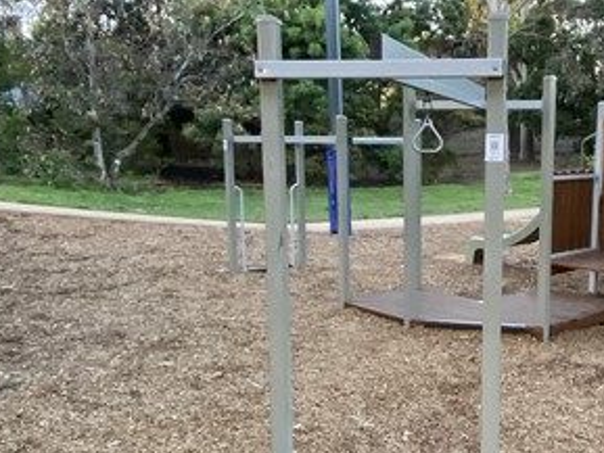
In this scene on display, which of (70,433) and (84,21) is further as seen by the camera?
(84,21)

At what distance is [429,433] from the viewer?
3.67 m

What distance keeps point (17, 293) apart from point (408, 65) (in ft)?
16.9

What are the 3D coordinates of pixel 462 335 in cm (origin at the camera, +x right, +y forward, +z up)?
(114, 535, -77)

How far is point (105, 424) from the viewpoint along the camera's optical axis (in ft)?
13.0

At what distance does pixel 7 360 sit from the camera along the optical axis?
5017 mm

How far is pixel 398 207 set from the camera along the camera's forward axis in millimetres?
14062

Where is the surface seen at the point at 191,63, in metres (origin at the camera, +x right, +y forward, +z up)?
(-2.02, 15.59, 3.08)

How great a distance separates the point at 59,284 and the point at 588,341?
448 cm

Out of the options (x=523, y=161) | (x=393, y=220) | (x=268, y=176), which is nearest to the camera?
(x=268, y=176)

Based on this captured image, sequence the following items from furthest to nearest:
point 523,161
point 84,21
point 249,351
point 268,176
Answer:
point 523,161
point 84,21
point 249,351
point 268,176

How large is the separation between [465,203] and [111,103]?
679 centimetres

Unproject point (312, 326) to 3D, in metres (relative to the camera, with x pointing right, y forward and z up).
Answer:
(0.09, 5.73, -0.74)

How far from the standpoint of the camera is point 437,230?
10.7 m

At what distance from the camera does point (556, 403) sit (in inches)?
155

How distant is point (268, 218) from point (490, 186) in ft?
2.39

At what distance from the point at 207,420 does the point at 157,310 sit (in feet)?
7.83

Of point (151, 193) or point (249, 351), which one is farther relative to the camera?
point (151, 193)

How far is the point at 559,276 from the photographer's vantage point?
7626 mm

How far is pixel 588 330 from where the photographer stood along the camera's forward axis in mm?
5347

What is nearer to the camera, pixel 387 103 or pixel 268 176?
pixel 268 176

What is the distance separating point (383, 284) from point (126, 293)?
2.21 meters

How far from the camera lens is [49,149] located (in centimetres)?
1669
